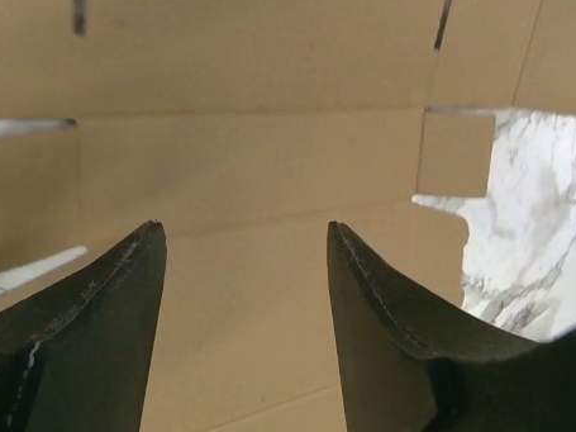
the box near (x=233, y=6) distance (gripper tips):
109 mm
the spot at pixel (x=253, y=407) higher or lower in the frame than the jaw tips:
lower
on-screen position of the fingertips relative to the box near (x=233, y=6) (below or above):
below
